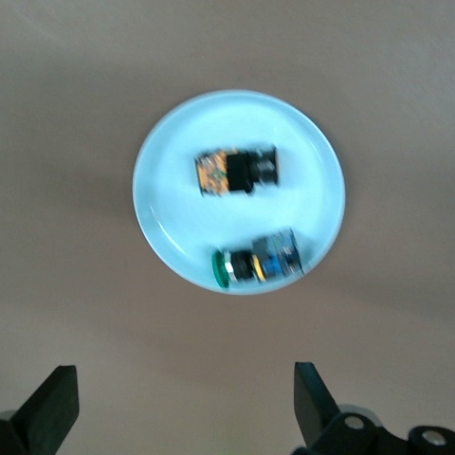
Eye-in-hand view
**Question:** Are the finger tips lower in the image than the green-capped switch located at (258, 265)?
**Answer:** Yes.

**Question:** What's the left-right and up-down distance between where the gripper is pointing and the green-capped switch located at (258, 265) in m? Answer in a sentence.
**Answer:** In its own frame, the gripper should go toward the green-capped switch located at (258, 265) by 0.051 metres to the right and 0.018 metres up.

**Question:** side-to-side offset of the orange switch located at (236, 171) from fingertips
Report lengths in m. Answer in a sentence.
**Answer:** The TCP must translate sideways to align with the orange switch located at (236, 171), by 0.030 metres to the right.

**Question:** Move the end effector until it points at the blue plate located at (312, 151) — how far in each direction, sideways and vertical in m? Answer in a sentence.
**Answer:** To line the gripper up with the blue plate located at (312, 151), it should move 0.096 metres to the right and 0.117 metres up.

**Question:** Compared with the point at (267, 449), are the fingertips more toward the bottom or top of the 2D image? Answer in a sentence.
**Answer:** The fingertips are nearer the top of the 2D image than the point at (267, 449).

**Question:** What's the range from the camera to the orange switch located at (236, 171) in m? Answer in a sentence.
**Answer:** The orange switch located at (236, 171) appears at a camera distance of 0.298 metres.

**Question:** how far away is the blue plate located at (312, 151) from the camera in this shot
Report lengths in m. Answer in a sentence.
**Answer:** The image puts the blue plate located at (312, 151) at a depth of 0.312 metres.

